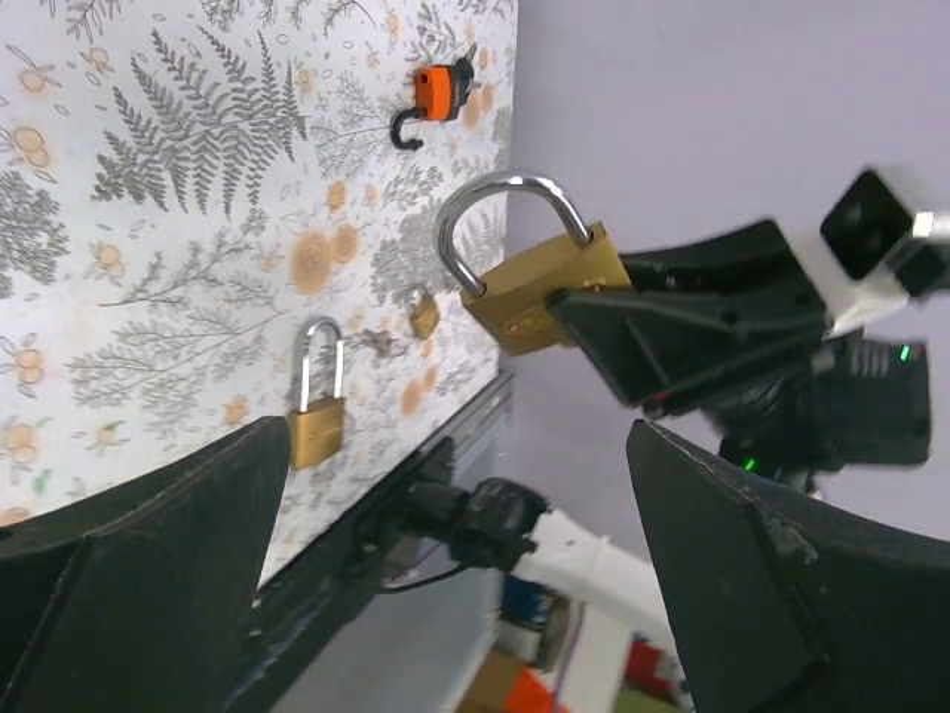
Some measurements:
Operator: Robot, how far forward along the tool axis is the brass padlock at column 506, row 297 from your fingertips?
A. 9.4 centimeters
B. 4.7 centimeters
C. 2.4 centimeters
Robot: A
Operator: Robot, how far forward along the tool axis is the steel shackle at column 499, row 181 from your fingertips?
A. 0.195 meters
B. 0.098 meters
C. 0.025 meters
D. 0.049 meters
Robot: B
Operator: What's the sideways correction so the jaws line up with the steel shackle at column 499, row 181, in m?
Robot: right: 0.013 meters
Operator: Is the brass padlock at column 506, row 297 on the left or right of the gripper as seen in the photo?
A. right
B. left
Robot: A
